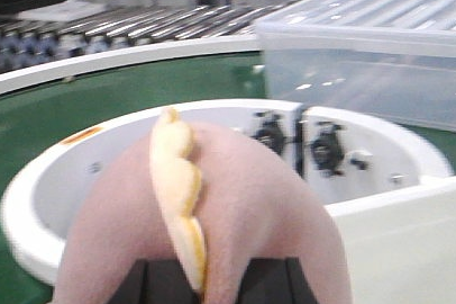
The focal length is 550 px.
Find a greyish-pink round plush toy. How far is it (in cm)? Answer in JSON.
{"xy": [253, 209], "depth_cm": 12.2}
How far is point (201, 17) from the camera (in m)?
2.37
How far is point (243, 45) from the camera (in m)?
1.62
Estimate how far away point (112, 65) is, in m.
1.59
